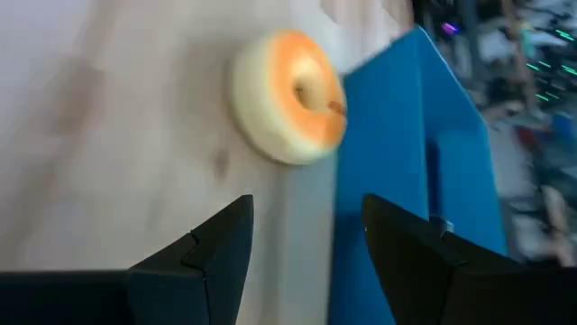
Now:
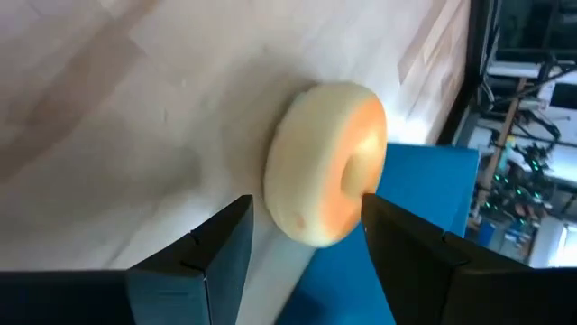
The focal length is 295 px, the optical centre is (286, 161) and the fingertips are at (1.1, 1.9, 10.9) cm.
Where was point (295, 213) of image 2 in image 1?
[268, 133]
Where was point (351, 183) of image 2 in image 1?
[312, 101]
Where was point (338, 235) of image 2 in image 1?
[323, 141]
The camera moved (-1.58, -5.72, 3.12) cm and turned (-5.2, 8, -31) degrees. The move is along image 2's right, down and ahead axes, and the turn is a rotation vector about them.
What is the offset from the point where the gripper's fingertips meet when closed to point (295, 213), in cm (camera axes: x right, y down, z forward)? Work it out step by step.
Same point in image 1: (268, 133)
Lens distortion: small
Corrected for the turn = (268, 133) rotated by (5.2, -8, 31) degrees = (252, 90)
Shift in y = 90 - 213 = -123 px
Pixels from centre = 90 - 161 = -71 px
Depth = (focal length * move down - pixels from centre * move ahead) / shift = (295 * (-5.72) - (-71) * 3.12) / (-123) = (-1687.4 - (-221.52)) / (-123) = -1465.88 / (-123) = 11.9 cm
Right of the camera = (x - centre x) * depth / focal length = (295 - 286) * 11.9 / 295 = 0.4 cm
Down from the camera = (y - centre y) * depth / focal length = (213 - 161) * 11.9 / 295 = 2.1 cm
From the fingertips = (right, down, depth) - fingertips = (0.4, 2.1, 11.9) - (1.1, 1.9, 10.9) = (-0.7, 0.2, 1.0) cm
Is that point where the fingertips would close? maybe
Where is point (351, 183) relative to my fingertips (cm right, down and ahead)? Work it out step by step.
Same point in image 1: (312, 101)
Lens distortion: small
Corrected for the turn = (312, 101) rotated by (5.2, -8, 31) degrees = (307, 86)
Shift in y = 86 - 183 = -97 px
Pixels from centre = 86 - 161 = -75 px
Depth = (focal length * move down - pixels from centre * move ahead) / shift = (295 * (-5.72) - (-75) * 3.12) / (-97) = (-1687.4 - (-234)) / (-97) = -1453.4 / (-97) = 15.0 cm
Right of the camera = (x - centre x) * depth / focal length = (351 - 286) * 15.0 / 295 = 3.3 cm
Down from the camera = (y - centre y) * depth / focal length = (183 - 161) * 15.0 / 295 = 1.1 cm
From the fingertips = (right, down, depth) - fingertips = (3.3, 1.1, 15.0) - (1.1, 1.9, 10.9) = (2.2, -0.8, 4.1) cm
Is that point where the fingertips would close? no
